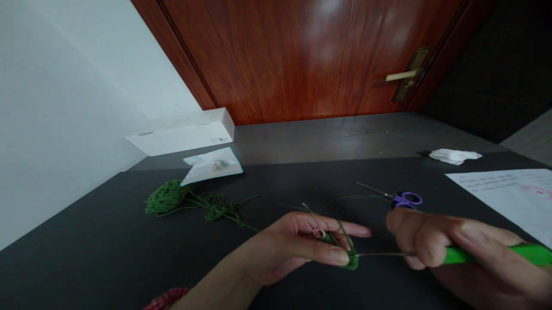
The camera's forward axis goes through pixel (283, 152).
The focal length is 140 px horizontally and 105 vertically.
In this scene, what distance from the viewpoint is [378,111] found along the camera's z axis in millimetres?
684

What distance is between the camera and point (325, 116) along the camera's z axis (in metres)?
0.73

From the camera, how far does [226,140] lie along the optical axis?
57.7 cm

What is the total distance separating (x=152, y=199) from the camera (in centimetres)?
30.8

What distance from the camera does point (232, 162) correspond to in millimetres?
454

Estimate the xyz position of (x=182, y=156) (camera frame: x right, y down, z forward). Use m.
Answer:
(-0.448, 0.021, 0.608)

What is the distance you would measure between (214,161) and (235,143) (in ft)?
0.66

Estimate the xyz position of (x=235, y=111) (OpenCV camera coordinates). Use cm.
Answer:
(-24.5, -28.6, 71.3)

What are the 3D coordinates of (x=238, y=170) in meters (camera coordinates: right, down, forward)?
(-0.135, 0.072, 0.414)

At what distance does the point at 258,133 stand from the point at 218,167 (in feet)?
1.01

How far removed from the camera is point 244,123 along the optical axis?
0.77m

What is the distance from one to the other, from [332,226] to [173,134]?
608 millimetres

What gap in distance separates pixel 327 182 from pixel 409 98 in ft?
2.27

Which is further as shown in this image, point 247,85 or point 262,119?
point 262,119

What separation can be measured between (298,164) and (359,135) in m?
0.30

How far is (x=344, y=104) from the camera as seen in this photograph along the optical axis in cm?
66.9

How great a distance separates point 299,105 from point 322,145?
1.146 feet

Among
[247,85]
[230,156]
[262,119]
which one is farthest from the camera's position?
[262,119]

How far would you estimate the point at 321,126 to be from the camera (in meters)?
0.62

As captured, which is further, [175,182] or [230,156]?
[230,156]

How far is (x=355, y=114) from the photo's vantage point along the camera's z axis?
0.71 metres

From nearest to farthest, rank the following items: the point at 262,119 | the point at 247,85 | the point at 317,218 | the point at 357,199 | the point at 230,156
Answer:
the point at 317,218, the point at 357,199, the point at 230,156, the point at 247,85, the point at 262,119
